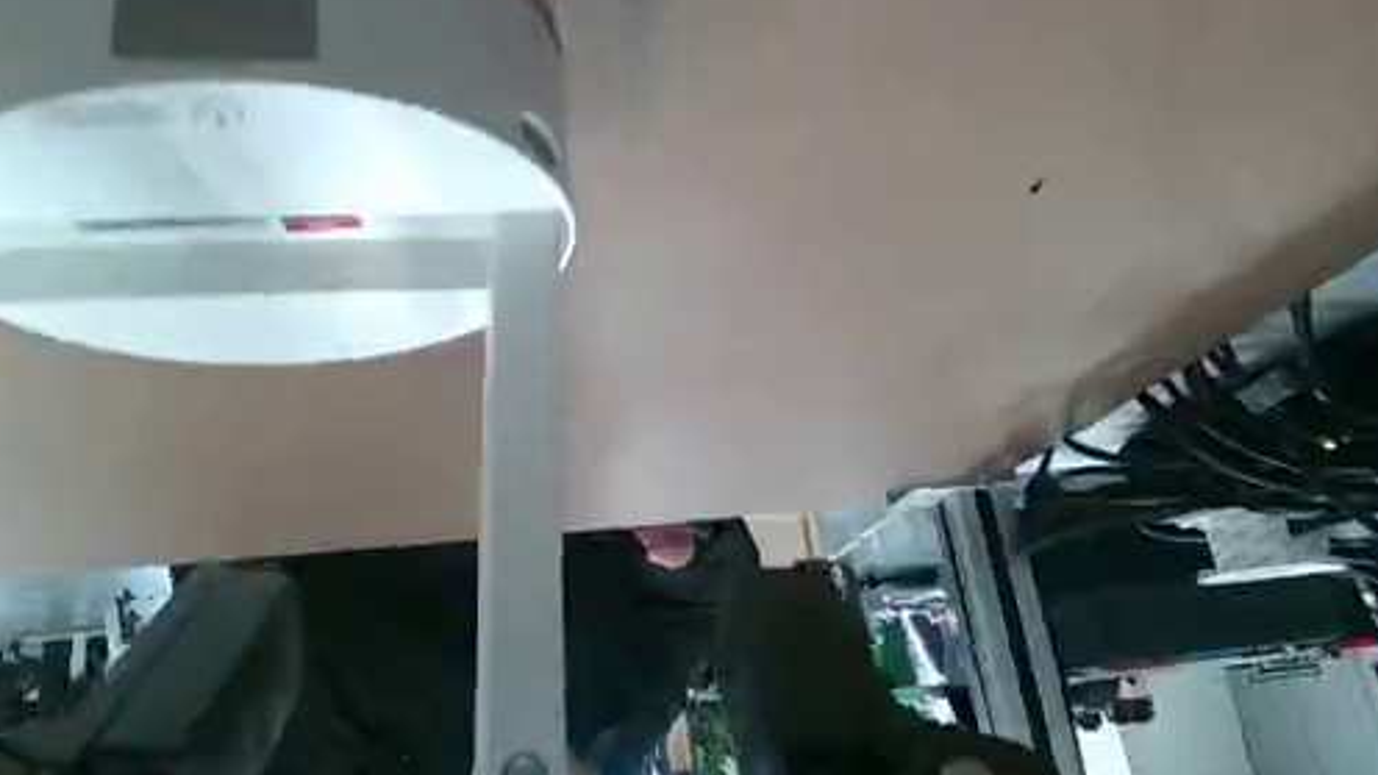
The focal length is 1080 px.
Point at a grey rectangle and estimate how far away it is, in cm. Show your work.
Pixel: (165, 15)
Opposite edges: (115, 19), (315, 19)
Apparent span = 315 − 115 = 200 px
Real span ≈ 2.7 cm
Depth = focal length × real span / apparent span = 1080 × 2.7 / 200 = 14.6 cm
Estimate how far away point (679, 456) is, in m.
0.525
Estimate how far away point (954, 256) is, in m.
0.325
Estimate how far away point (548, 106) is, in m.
0.190
